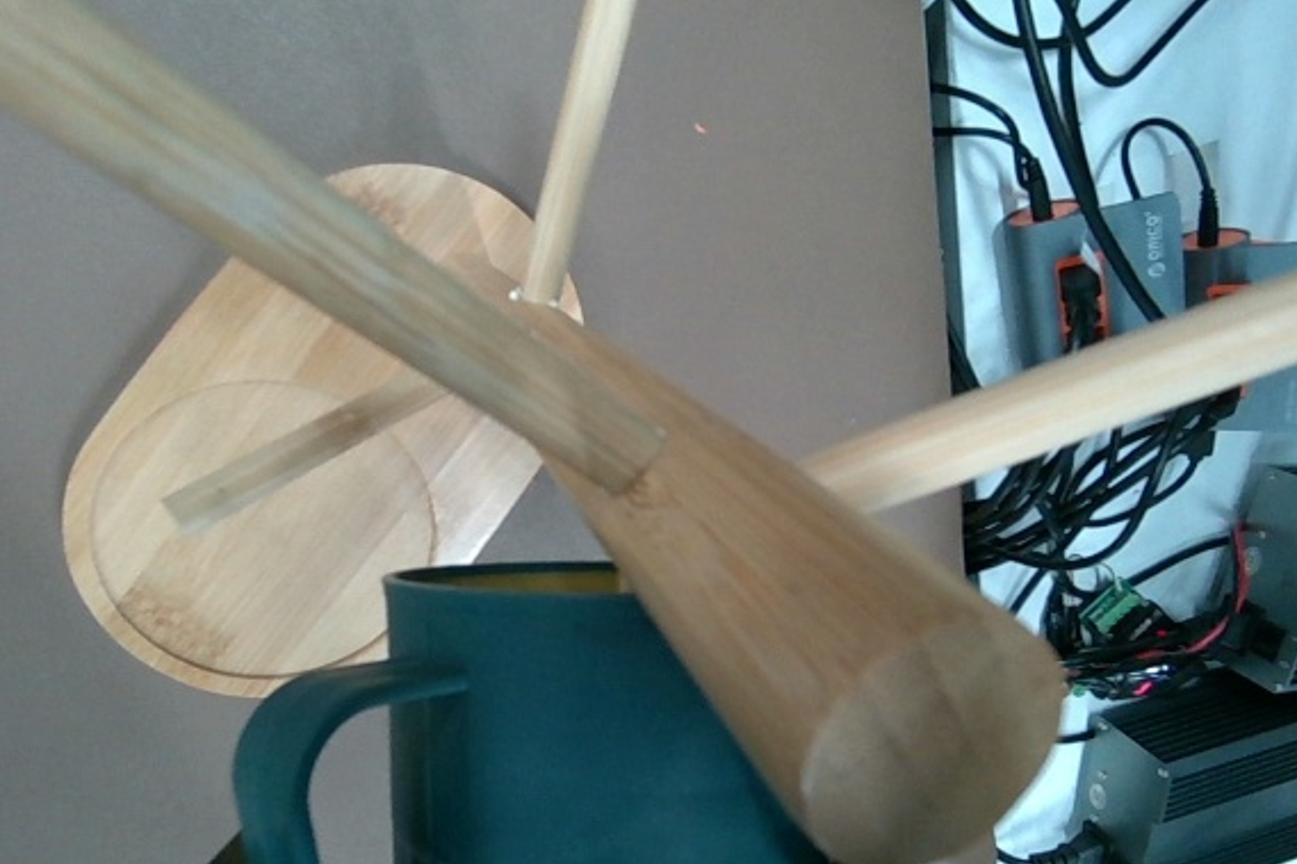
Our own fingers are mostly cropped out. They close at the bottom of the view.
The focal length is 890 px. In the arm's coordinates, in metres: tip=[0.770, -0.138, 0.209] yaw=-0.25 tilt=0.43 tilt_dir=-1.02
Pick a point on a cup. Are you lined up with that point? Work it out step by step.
Cup: pixel (598, 808)
Where the gripper would land: (435, 501)
Gap right in the picture ≈ -0.005 m, after correcting for the viewing angle (in raw pixels, the point is right of the landing spot)
Gap up in the picture ≈ 0.044 m, after correcting for the viewing angle (in raw pixels, the point is below the landing spot)
Picture right, in the arm's axes = (cos(yaw), sin(yaw)) = (cos(-0.25), sin(-0.25)) = (0.969, -0.247)
Picture up, in the arm's axes = (-sin(yaw), cos(yaw)) = (0.247, 0.969)
Move = gap right * picture right + gap up * picture up = -0.005 * (0.969, -0.247) + 0.044 * (0.247, 0.969) = (0.006, 0.044) m
Goal = tip + move = (0.770, -0.138) + (0.006, 0.044) = (0.776, -0.094) m
Distance to move = sqrt(0.006^2 + 0.044^2) = 0.044 m
Lined up (within 0.02 m)? 0.044 >= 0.02, so no
